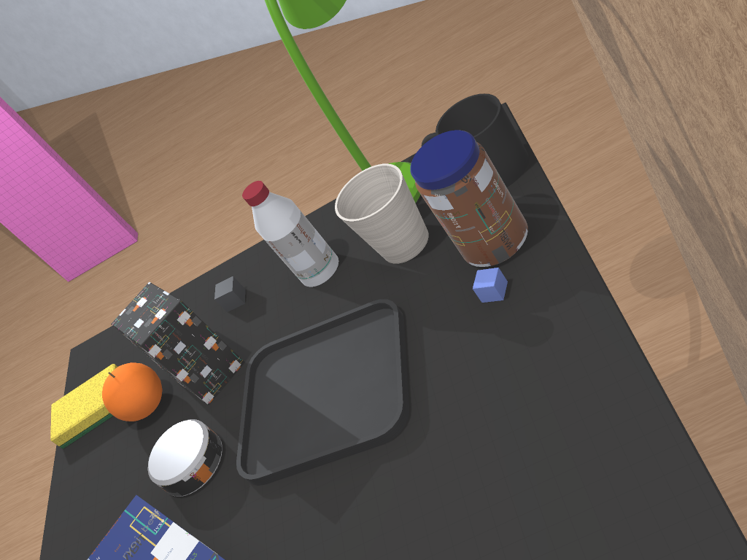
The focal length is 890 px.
camera proximity the sponge seen at (79, 410) vs the block seen at (490, 285) - the block
the surface at (589, 107) camera range - 2598 mm
estimated depth of the cup seen at (391, 222) - 1023 mm
camera depth of the can seen at (184, 458) - 996 mm
estimated depth of the surface at (173, 64) - 4395 mm
depth reading for the surface at (460, 59) - 3124 mm
